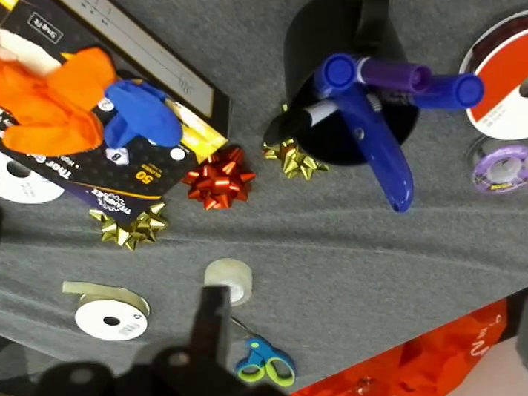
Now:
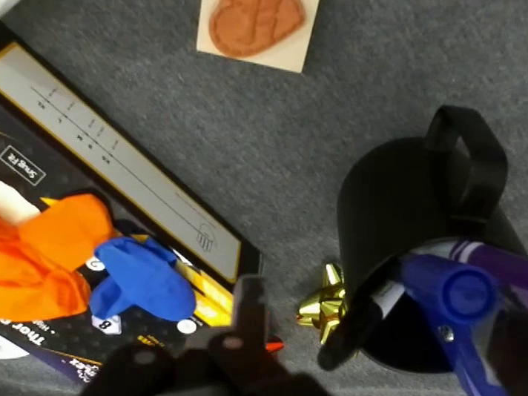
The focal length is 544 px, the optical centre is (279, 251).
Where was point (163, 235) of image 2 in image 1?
[153, 80]
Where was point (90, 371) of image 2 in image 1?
[107, 198]
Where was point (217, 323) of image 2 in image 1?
[200, 150]
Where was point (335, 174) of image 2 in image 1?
[282, 27]
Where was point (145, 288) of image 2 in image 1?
[145, 120]
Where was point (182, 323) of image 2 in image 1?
[173, 151]
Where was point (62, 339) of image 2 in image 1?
[85, 172]
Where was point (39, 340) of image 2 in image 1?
[67, 174]
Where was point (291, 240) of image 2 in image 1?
[253, 87]
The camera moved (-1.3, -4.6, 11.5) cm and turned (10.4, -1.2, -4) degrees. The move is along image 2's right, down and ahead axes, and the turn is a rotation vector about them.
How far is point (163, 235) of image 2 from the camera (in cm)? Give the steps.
In image 1: (153, 80)
Lens distortion: small
With the camera's turn undone = (153, 80) rotated by (-10.4, 1.2, 4) degrees = (178, 177)
Shift in y = 177 - 235 = -58 px
Pixels from centre = 177 - 251 = -74 px
Depth = (focal length * move down - pixels from centre * move ahead) / shift = (544 * (-4.6) - (-74) * 11.5) / (-58) = (-2502.4 - (-851)) / (-58) = -1651.4 / (-58) = 28.5 cm
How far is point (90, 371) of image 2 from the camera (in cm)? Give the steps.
In image 1: (107, 198)
Lens distortion: small
With the camera's turn undone = (107, 198) rotated by (-10.4, 1.2, 4) degrees = (121, 286)
Shift in y = 286 - 371 = -85 px
Pixels from centre = 286 - 251 = 35 px
Depth = (focal length * move down - pixels from centre * move ahead) / shift = (544 * (-4.6) - 35 * 11.5) / (-85) = (-2502.4 - 402.5) / (-85) = -2904.9 / (-85) = 34.2 cm
